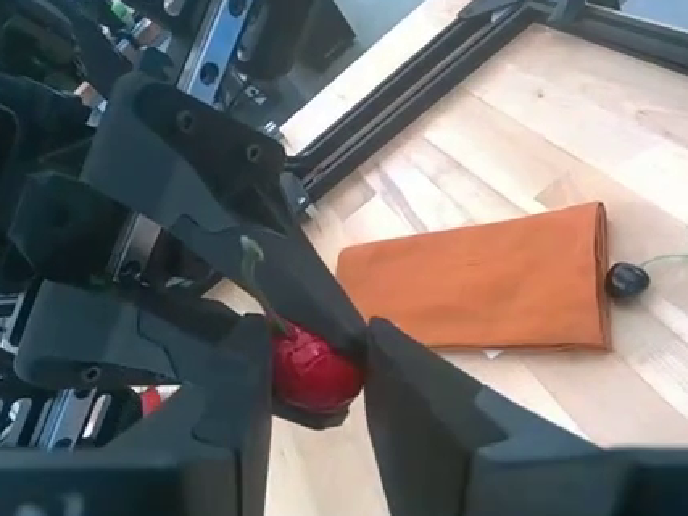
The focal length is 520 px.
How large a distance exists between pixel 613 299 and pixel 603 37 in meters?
0.27

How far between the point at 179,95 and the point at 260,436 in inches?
3.30

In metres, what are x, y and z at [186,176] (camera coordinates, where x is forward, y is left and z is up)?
(0.115, 0.036, 0.019)

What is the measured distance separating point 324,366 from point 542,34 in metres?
0.56

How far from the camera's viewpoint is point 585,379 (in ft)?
1.17

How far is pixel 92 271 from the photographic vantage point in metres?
0.14

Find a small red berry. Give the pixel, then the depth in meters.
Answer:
(314,371), 0.104 meters

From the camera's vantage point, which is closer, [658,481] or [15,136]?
[658,481]

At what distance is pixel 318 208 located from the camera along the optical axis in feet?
2.00

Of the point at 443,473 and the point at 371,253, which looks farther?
the point at 371,253

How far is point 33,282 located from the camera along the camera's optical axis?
0.14 m

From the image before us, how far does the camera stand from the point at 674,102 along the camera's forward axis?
1.430 ft

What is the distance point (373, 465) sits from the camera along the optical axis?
39.8 cm

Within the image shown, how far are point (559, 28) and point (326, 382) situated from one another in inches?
21.65

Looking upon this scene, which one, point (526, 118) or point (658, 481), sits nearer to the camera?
point (658, 481)

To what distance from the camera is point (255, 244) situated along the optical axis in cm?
10.9

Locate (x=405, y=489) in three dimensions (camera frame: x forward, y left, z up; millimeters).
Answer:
(86, -10, -37)

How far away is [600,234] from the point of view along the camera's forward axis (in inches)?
15.44
